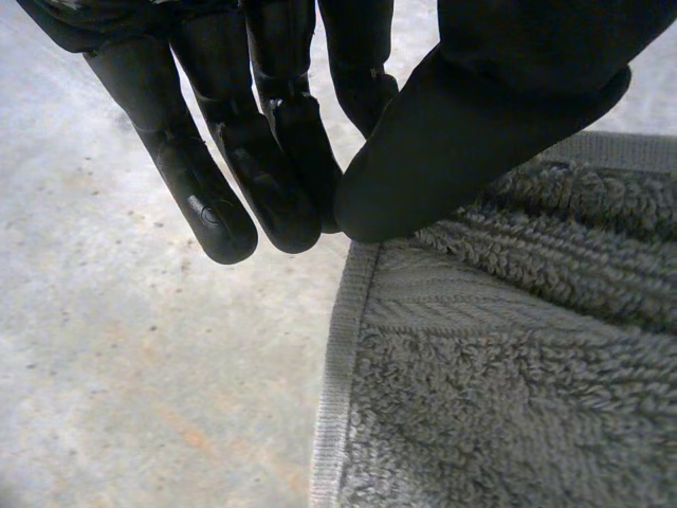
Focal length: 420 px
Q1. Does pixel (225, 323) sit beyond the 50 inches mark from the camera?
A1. no

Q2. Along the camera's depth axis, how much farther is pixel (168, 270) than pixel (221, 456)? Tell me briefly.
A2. Something like 3.4 inches.

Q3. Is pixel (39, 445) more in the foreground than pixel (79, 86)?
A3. yes

